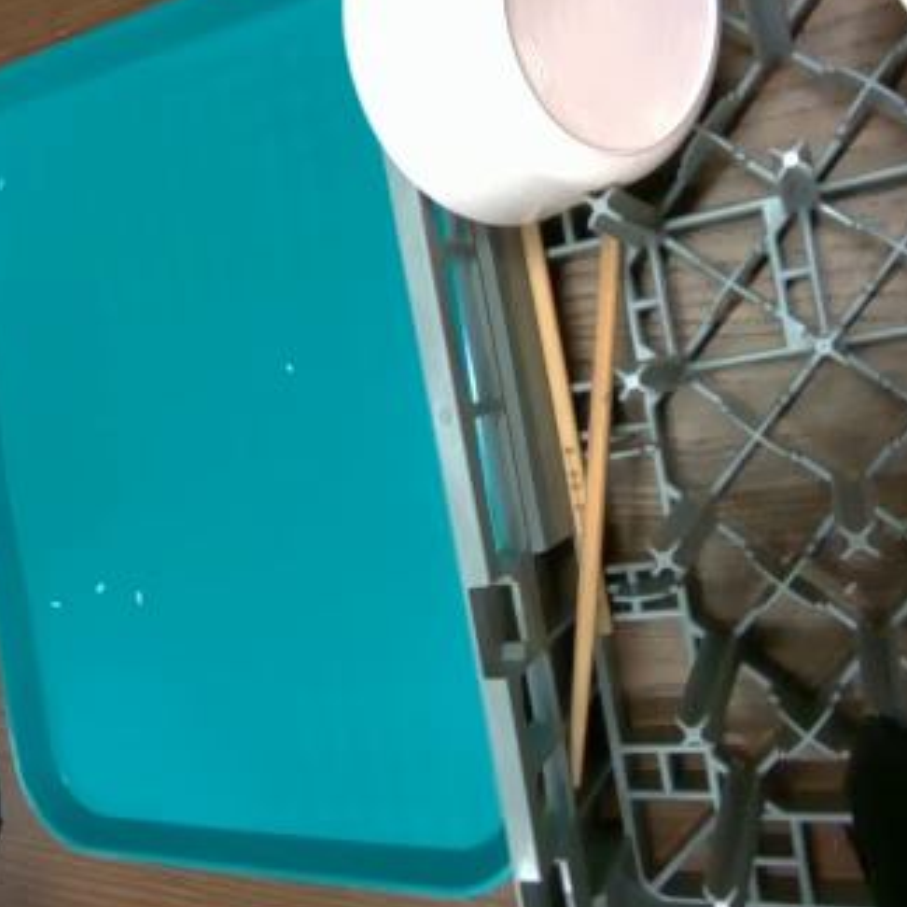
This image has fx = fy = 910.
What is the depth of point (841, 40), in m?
0.310
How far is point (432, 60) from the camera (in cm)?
24.2
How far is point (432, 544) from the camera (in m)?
0.392
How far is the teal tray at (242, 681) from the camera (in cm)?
43.6
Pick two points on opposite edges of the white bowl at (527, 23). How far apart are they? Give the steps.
Real size ≈ 10.3 cm
Edge pixels: (354, 72), (709, 72)
Size in the image = 709 − 354 = 355 px
